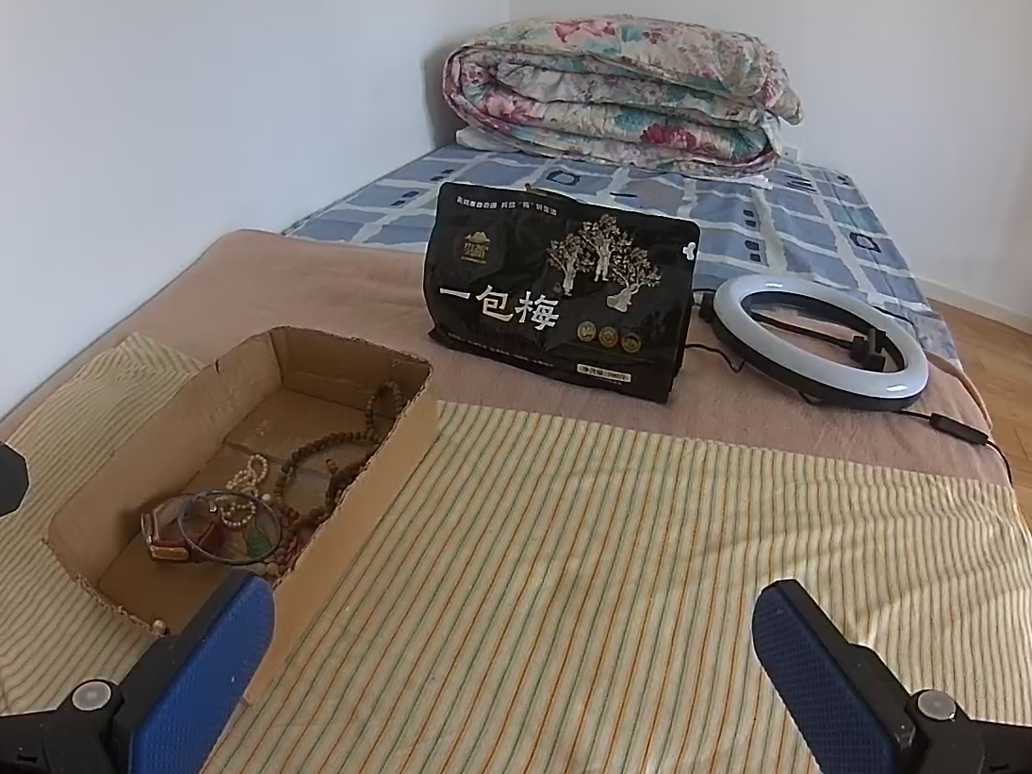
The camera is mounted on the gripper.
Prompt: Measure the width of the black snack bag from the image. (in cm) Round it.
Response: It measures about 15cm.

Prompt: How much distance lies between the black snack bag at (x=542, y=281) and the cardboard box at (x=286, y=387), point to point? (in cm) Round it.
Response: Approximately 24cm.

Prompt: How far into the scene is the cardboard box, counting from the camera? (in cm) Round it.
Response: It's about 48cm away.

